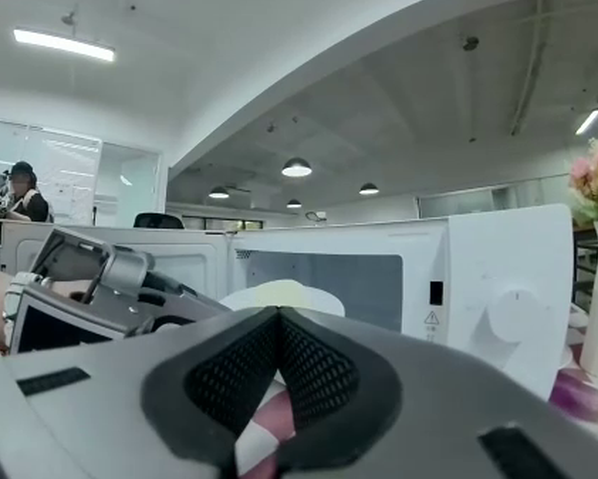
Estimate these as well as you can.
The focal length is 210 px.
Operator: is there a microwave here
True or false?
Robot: true
